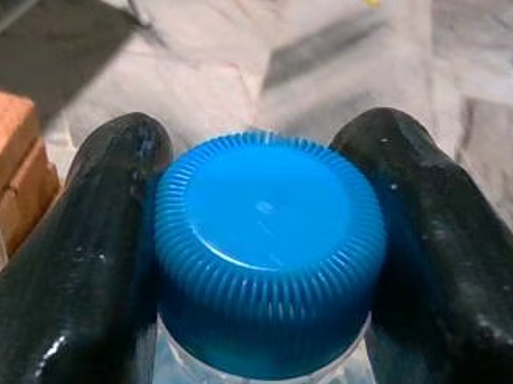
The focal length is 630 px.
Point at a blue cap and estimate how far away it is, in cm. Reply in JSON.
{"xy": [269, 221], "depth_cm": 7.2}
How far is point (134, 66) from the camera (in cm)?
119.7
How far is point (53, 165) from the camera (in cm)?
94.8
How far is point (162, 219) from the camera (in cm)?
7.3
